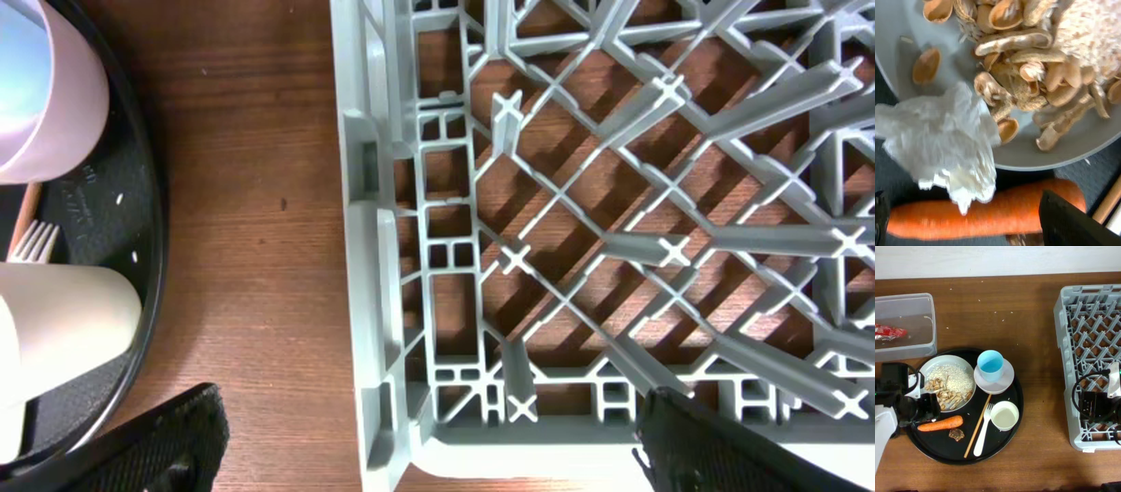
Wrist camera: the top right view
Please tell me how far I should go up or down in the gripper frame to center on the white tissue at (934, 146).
2.2 cm up.

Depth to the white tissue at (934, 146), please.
9.3 cm.

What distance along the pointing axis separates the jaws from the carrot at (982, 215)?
2.6 cm.

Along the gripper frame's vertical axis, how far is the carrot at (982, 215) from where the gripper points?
3.8 cm down.

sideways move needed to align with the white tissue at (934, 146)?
1.2 cm to the left.

